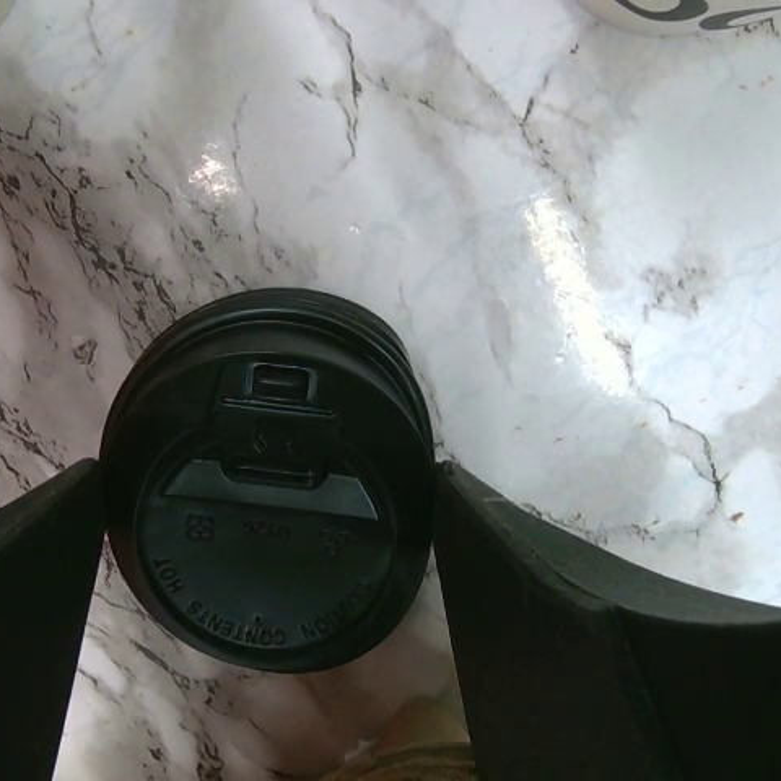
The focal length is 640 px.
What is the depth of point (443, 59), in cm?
13.8
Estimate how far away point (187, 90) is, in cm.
14.1
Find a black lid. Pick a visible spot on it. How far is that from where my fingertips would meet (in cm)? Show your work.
Where the fingertips would meet: at (269, 478), depth ≈ 14.9 cm
Black lid: at (269, 443), depth ≈ 13.6 cm
Forward = object depth - fingertip depth = 13.6 - 14.9 = -1.3 cm
Right of the fingertips ≈ 0.0 cm
Down from the fingertips ≈ -0.9 cm
Straight-line distance = √(forward² + right² + down²) = √((-1.3)² + 0.0² + (-0.9)²) = 1.6 cm
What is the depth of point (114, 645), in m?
0.175
